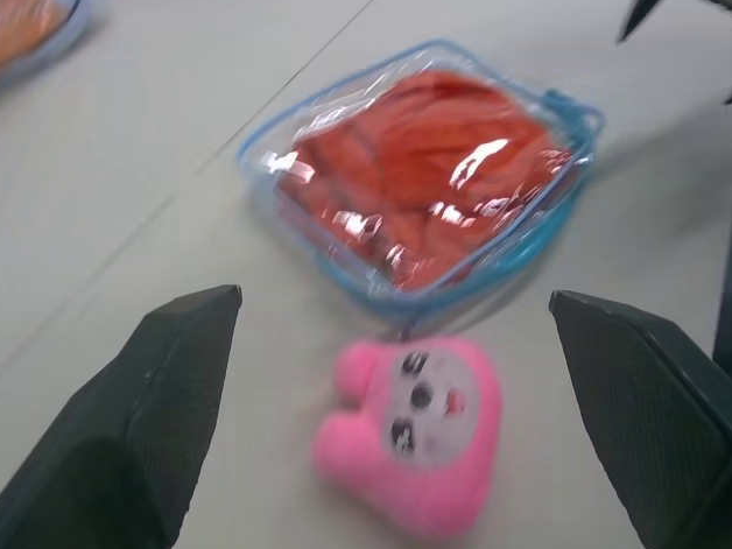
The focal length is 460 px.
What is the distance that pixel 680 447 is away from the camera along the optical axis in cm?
6.2

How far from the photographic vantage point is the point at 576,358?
9.2cm

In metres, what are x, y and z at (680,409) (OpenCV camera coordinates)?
(0.043, 0.019, 0.062)

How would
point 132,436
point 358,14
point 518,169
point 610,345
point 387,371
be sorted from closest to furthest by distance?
point 132,436 < point 610,345 < point 387,371 < point 518,169 < point 358,14

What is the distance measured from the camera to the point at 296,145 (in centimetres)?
37.9

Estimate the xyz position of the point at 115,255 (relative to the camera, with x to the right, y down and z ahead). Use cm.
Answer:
(-19.2, -1.4, 35.2)

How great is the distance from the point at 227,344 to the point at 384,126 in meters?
0.30

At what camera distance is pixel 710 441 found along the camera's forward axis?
0.06 m

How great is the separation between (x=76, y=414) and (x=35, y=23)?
55.6 cm

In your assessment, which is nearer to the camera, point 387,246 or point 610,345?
point 610,345

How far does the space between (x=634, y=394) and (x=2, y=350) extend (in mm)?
384

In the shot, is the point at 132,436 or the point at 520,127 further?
the point at 520,127

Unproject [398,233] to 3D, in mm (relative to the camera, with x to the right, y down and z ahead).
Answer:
(21, -27, 308)

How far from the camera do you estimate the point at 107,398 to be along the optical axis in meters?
0.06

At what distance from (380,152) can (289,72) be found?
0.18 metres

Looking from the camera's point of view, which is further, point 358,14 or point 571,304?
point 358,14

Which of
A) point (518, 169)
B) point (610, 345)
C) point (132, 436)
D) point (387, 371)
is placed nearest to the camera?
point (132, 436)

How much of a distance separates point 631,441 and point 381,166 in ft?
0.93

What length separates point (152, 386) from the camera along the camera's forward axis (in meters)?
0.06

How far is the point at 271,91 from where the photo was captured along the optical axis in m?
0.44

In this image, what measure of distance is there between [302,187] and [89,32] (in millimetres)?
421

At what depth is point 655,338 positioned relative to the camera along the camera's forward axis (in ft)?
0.23

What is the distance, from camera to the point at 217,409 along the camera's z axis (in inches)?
3.41
